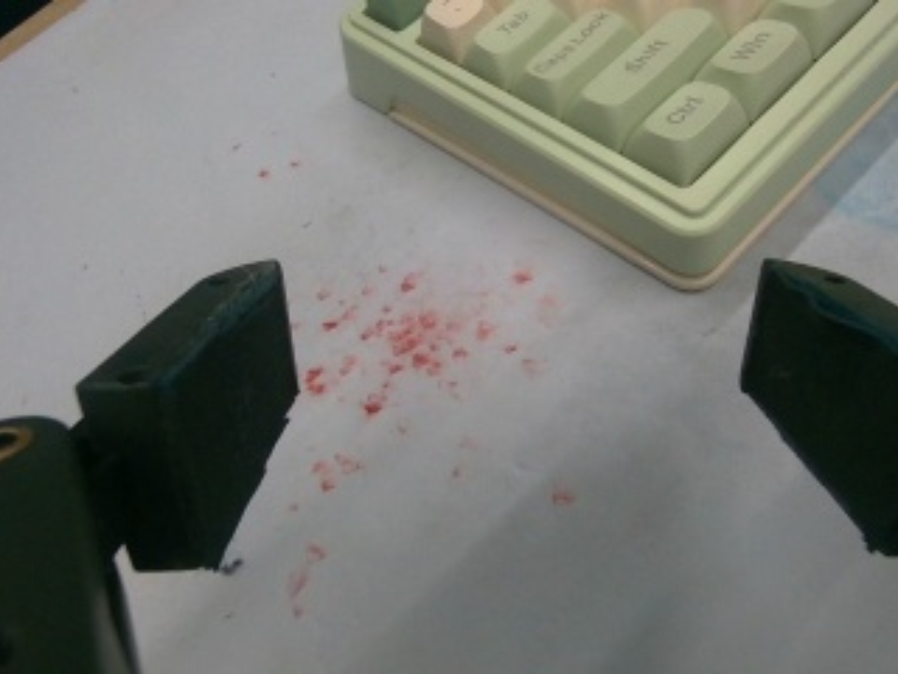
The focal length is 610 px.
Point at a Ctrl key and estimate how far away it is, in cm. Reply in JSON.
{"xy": [697, 122], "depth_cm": 12.9}
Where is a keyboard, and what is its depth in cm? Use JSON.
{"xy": [655, 113], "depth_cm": 13.4}
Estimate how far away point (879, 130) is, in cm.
14.9
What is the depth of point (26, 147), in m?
0.27
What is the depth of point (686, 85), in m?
0.14
